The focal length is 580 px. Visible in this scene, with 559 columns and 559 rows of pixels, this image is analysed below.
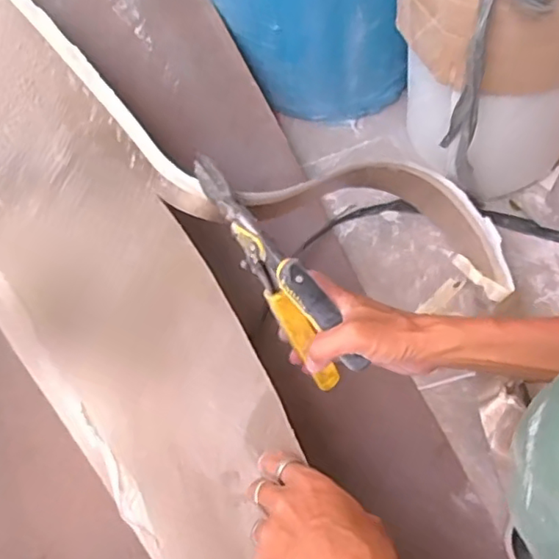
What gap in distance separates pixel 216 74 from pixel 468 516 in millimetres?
578

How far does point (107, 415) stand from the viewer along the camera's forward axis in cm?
60.8

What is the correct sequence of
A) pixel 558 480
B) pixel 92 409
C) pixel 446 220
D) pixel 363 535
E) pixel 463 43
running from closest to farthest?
pixel 558 480 < pixel 363 535 < pixel 463 43 < pixel 92 409 < pixel 446 220

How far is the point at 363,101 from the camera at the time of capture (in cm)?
81.2

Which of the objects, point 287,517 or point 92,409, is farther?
point 92,409

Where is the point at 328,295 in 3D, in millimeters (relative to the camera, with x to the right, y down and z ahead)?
(41, 14, 486)

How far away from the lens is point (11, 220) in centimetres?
72.2

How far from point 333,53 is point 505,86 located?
238 millimetres

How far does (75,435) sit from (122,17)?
562 mm

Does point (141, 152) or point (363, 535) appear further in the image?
point (141, 152)

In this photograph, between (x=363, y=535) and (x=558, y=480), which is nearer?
(x=558, y=480)

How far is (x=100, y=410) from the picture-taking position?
2.005ft

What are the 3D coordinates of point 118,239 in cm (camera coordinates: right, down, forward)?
(-16.9, -4.2, 61.3)

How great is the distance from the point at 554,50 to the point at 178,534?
0.575 metres

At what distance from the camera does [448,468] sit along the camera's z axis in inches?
22.94

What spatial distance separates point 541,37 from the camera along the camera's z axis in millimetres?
524

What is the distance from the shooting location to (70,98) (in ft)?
2.263

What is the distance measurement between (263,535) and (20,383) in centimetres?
41.4

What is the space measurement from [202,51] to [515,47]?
37.4 cm

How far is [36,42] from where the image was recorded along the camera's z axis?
0.737 m

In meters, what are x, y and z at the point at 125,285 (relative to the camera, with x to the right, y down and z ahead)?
(-0.160, 0.006, 0.604)

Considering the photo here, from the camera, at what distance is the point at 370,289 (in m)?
0.685

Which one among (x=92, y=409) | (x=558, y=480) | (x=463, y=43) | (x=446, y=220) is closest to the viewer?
(x=558, y=480)
